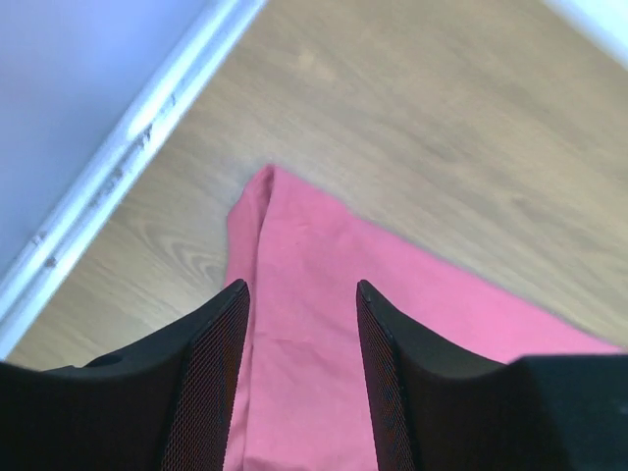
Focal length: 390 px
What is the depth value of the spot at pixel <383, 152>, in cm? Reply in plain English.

The spot at pixel <383, 152> lies at roughly 27.7 cm from the camera.

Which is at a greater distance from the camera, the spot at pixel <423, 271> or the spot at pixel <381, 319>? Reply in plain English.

Given the spot at pixel <423, 271> and the spot at pixel <381, 319>, the farther one from the lens is the spot at pixel <423, 271>.

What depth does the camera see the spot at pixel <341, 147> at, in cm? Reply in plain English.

The camera depth at the spot at pixel <341, 147> is 27.4 cm.

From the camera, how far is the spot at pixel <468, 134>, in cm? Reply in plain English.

The camera depth at the spot at pixel <468, 134> is 28.1 cm.

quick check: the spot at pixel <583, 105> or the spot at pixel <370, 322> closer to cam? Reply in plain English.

The nearer to the camera, of the spot at pixel <583, 105> and the spot at pixel <370, 322>, is the spot at pixel <370, 322>.

